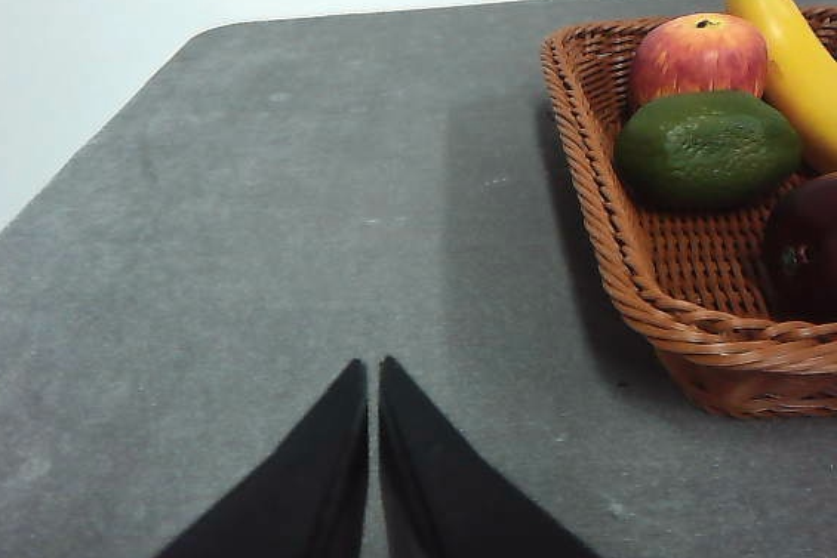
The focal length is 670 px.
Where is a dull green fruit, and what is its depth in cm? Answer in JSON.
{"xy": [707, 147], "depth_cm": 32.9}
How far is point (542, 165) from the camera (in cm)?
44.8
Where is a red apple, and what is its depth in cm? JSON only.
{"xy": [698, 54], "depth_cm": 37.0}
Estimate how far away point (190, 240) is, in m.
0.420
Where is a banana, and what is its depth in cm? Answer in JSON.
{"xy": [778, 39], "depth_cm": 37.0}
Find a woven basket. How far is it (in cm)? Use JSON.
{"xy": [674, 326], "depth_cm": 22.4}
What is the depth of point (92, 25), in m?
0.789
